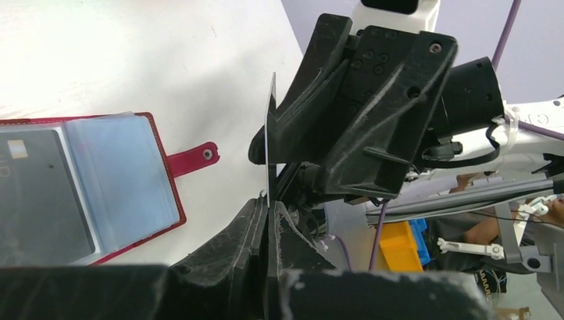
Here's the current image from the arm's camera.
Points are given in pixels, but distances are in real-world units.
Next, the distance between pixel x=412, y=98 and pixel x=364, y=260. No need to be exact. -> 62 centimeters
Please report how much more distance separates the camera from pixel x=338, y=47 than from pixel x=452, y=282. No need to be exact. -> 18 centimeters
Work out how far pixel x=183, y=62 is from pixel x=452, y=282. No need to be exact. -> 37 centimeters
How far is it from pixel x=338, y=47 over to pixel x=155, y=115? No need to be exact. -> 18 centimeters
Let me know the depth of pixel x=412, y=98. No need to be exact. -> 19 centimeters
Does pixel x=22, y=33 lie beyond 10 centimeters of the camera? True or false? -> True
